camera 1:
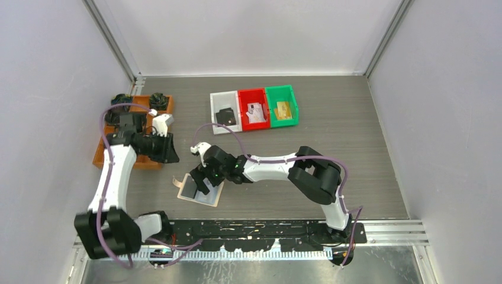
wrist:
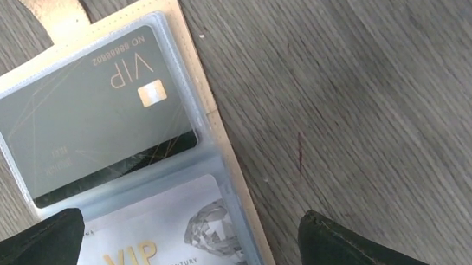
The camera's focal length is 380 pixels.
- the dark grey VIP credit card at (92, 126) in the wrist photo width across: 5.3 cm
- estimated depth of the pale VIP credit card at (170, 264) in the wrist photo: 16.3 cm
